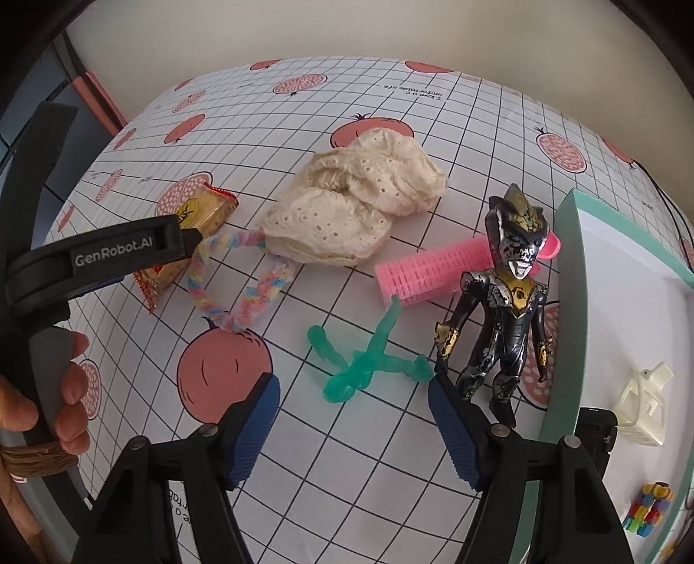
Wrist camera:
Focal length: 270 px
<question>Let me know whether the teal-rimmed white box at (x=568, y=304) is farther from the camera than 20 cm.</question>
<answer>No</answer>
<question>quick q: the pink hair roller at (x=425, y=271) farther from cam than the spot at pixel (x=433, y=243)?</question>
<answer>No</answer>
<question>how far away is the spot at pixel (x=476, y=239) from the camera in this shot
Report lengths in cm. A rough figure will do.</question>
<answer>13 cm</answer>
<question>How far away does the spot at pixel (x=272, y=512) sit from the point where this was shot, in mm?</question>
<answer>113 mm</answer>
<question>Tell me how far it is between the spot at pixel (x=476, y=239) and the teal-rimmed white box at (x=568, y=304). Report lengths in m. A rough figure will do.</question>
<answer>0.07 m</answer>
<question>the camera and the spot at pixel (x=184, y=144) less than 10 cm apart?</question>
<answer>No</answer>
